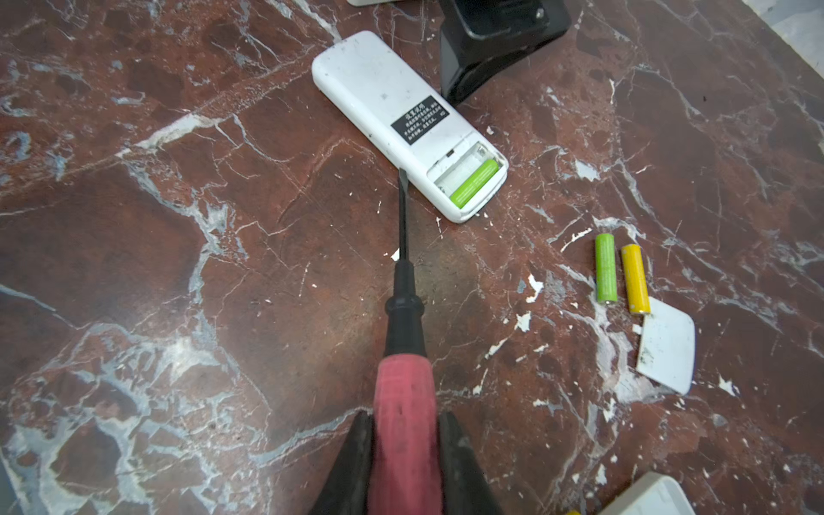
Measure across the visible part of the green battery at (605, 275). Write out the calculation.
Actual size ~ 4.4 cm
Opposite edges: (604, 233), (607, 303)
Size in the image = sqrt((607 - 604)**2 + (303 - 233)**2) = 70 px
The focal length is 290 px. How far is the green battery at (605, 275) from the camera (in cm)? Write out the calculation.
Distance from the camera = focal length * actual size / size in the image = 290 * 4.4 / 70 = 18.2 cm
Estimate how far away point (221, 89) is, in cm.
17.9
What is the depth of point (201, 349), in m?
0.14
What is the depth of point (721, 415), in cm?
17.9
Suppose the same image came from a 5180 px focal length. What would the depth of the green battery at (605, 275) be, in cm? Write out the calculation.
Distance from the camera = focal length * actual size / size in the image = 5180 * 4.4 / 70 = 325.6 cm
